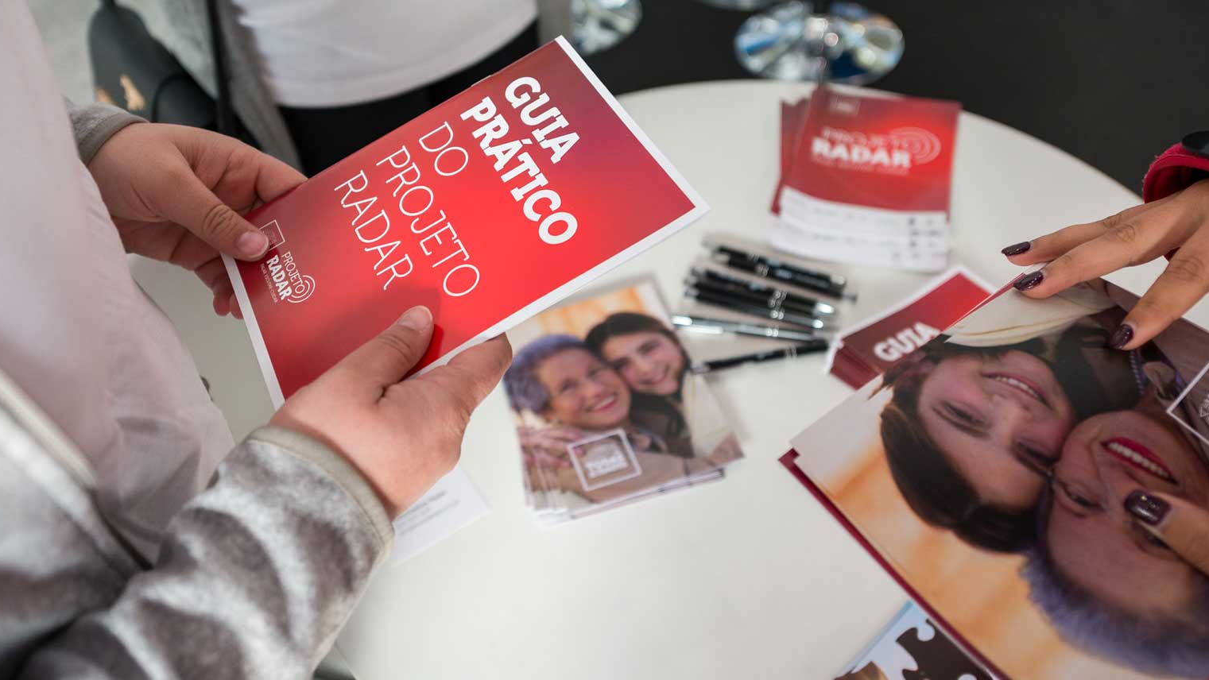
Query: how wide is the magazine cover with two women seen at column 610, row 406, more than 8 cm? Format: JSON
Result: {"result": true}
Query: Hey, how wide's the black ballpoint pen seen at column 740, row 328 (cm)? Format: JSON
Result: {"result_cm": 1.1}
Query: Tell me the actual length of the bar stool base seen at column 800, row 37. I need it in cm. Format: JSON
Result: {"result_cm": 34.9}
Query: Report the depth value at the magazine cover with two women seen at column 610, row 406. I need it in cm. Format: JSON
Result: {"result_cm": 93.6}
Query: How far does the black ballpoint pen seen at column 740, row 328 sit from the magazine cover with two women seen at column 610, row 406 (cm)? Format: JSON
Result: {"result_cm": 14.5}
